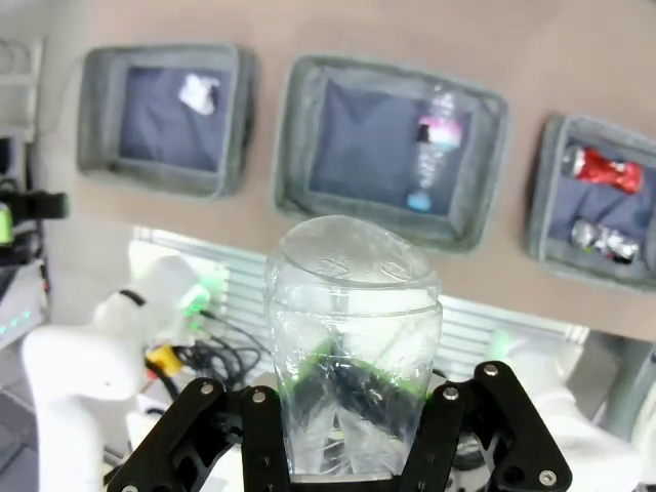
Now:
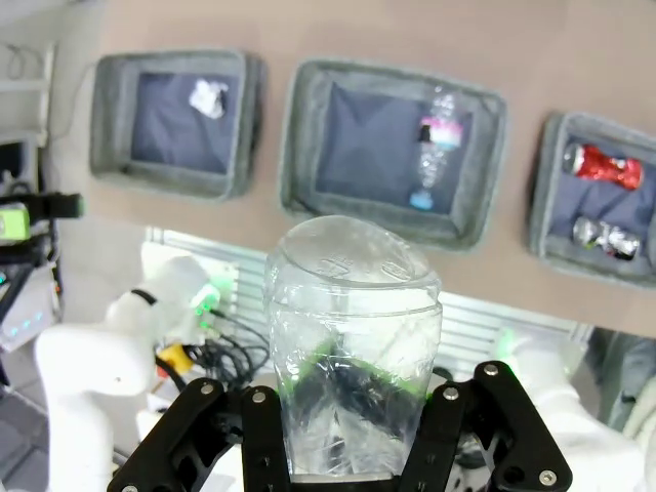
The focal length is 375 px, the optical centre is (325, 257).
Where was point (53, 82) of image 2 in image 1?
[42, 77]
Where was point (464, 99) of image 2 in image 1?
[464, 99]
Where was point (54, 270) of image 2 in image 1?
[42, 267]
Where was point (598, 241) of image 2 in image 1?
[596, 244]
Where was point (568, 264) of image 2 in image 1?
[567, 268]
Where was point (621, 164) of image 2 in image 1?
[621, 167]
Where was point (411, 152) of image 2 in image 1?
[409, 152]
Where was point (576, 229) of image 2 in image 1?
[575, 232]
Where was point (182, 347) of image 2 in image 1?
[172, 349]
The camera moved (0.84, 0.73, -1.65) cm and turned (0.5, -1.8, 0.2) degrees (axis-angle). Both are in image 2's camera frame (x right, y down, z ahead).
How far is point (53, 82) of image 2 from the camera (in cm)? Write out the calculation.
Match in image 1: (42, 77)
Lens distortion: too large to triangulate
Depth ~ 156.2 cm
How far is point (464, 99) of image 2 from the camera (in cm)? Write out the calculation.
Match in image 1: (464, 99)
Lens distortion: too large to triangulate
Depth ~ 44.6 cm
